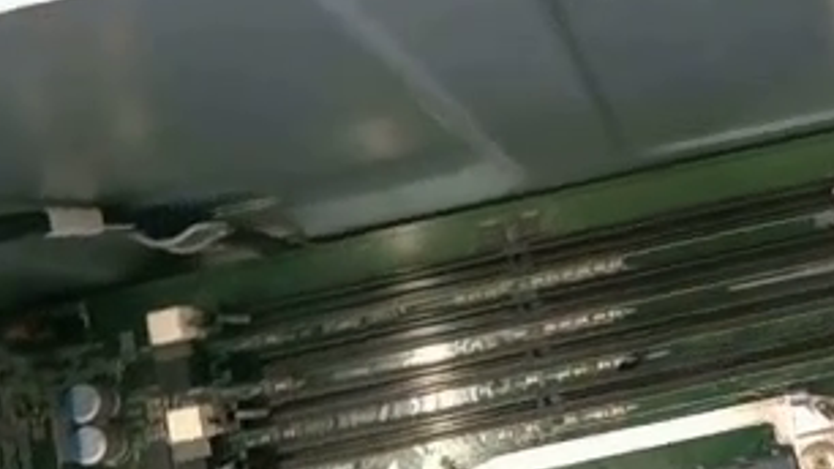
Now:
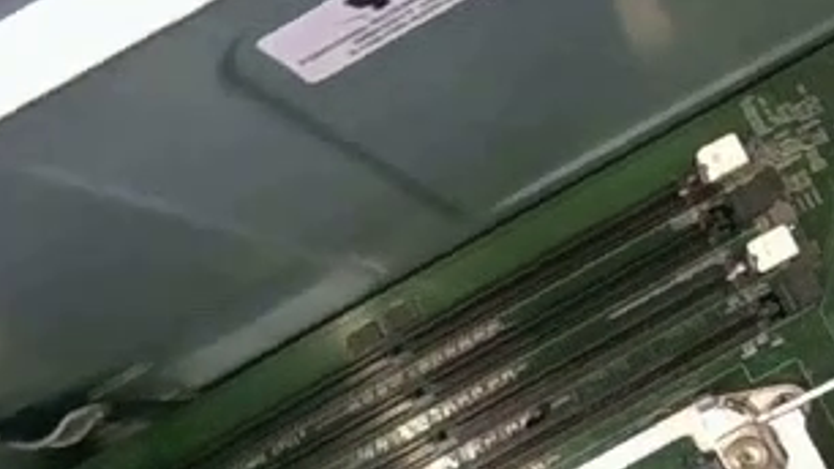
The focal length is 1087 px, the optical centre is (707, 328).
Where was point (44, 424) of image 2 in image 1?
[172, 226]
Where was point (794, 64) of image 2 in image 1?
out of view
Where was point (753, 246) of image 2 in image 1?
out of view
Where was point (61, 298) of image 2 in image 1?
[258, 112]
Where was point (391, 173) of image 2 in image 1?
[594, 88]
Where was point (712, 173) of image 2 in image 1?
out of view
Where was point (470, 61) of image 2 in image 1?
[722, 5]
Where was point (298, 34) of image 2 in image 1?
out of view
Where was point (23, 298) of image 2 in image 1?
[229, 101]
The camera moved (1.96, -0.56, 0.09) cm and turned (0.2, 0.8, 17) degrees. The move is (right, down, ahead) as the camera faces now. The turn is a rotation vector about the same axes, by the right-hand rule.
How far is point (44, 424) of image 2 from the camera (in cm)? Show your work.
Match in image 1: (172, 226)
Lens distortion: too large to triangulate
Estimated depth ~ 20.5 cm
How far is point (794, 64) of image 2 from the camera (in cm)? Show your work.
Match in image 1: out of view, so can't triangulate
Estimated depth ~ 23.2 cm
